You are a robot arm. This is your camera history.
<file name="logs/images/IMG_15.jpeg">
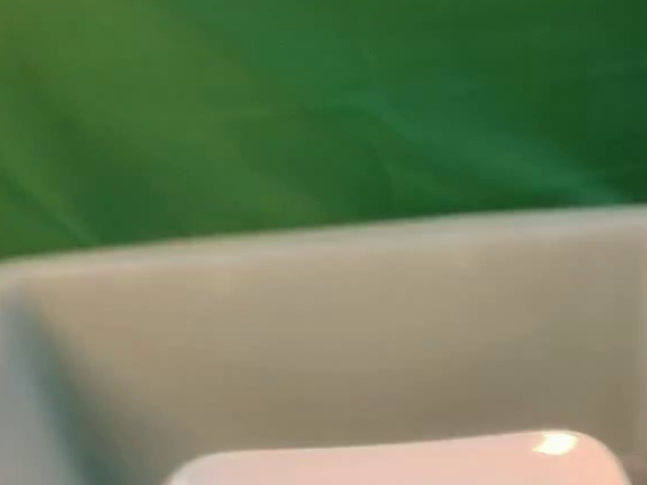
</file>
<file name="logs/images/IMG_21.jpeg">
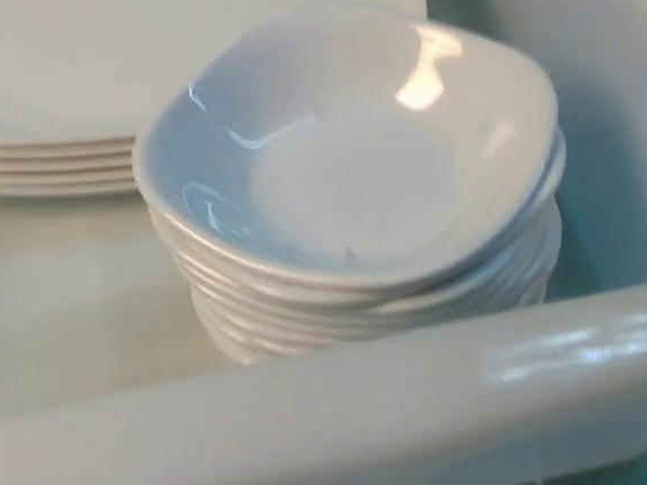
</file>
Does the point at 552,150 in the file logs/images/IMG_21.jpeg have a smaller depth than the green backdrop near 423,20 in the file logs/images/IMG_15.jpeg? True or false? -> true
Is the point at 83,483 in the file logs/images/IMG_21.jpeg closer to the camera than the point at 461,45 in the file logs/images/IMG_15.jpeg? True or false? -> true
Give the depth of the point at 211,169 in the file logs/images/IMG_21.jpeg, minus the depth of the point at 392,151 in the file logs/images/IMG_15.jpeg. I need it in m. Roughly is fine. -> -0.24 m
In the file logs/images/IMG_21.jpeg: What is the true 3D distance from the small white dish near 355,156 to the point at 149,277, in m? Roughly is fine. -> approximately 0.13 m
